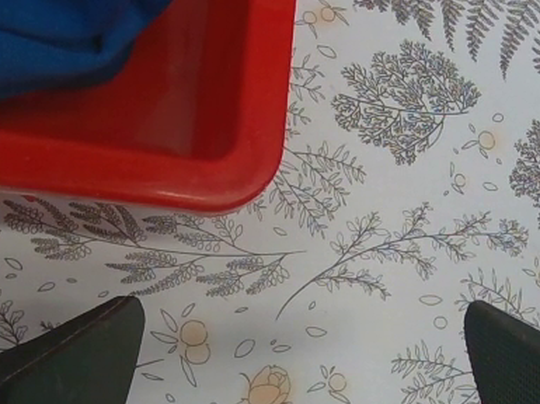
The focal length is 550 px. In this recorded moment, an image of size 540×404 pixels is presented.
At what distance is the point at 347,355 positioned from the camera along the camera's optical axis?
228 millimetres

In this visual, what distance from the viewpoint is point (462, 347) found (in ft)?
0.789

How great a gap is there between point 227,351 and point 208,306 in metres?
0.020

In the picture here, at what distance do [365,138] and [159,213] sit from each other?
0.096 metres

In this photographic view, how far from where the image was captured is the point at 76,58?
17.5cm

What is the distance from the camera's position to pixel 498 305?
248mm

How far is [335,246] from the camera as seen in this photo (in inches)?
9.25

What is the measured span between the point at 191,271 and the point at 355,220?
0.242 ft

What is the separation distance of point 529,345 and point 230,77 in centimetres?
11.2

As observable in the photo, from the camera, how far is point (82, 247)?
212 millimetres

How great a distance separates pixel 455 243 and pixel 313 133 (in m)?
0.082

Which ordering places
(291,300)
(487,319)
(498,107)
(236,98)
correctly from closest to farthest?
(487,319)
(236,98)
(291,300)
(498,107)

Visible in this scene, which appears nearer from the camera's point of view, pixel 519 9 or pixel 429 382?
pixel 429 382

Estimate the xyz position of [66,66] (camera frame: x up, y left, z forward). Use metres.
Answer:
(0.041, 0.062, 0.174)

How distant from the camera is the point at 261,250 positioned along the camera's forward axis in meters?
0.228

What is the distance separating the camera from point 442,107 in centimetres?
25.9

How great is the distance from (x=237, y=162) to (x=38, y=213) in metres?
0.100

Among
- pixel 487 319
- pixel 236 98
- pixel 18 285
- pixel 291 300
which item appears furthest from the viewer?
pixel 291 300

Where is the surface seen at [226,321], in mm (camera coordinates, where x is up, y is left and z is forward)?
(-48, 17, 219)

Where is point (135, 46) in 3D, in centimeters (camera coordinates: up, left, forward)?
(6.1, 5.3, 22.8)

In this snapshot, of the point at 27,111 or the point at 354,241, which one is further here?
the point at 354,241

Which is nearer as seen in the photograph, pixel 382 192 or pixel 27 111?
pixel 27 111

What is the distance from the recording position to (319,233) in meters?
0.234
